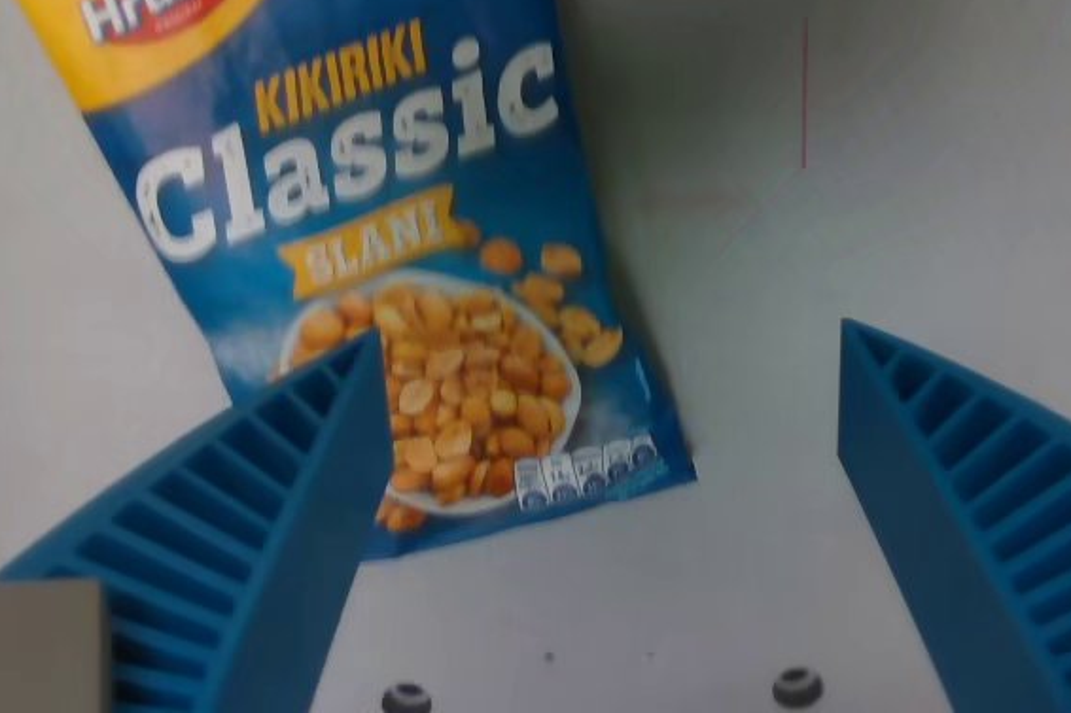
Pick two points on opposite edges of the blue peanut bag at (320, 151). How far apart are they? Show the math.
Real size ≈ 12.9 cm
Edge pixels: (131, 203), (568, 85)
Size in pixels = √((568 - 131)² + (203 - 85)²) = 453 px
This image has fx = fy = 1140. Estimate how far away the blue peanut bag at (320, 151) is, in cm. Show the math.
Depth = focal length · real size / size in pixels = 1140 · 12.9 / 453 = 32.5 cm
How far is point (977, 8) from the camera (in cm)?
33.1
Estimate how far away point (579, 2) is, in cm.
32.8
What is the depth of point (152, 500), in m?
0.105
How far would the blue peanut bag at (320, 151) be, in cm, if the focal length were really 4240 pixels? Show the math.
Depth = focal length · real size / size in pixels = 4240 · 12.9 / 453 = 120.7 cm
